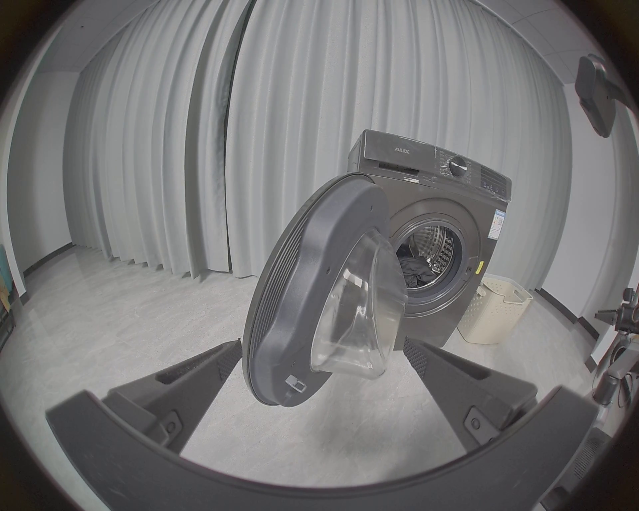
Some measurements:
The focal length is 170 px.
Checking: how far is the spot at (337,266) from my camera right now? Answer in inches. 8 inches
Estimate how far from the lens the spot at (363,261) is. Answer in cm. 23 centimeters
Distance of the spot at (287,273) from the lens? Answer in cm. 16 centimeters
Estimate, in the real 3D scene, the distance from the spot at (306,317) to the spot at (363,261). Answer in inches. 4 inches
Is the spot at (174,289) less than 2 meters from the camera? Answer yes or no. yes
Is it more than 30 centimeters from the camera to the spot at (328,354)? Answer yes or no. no
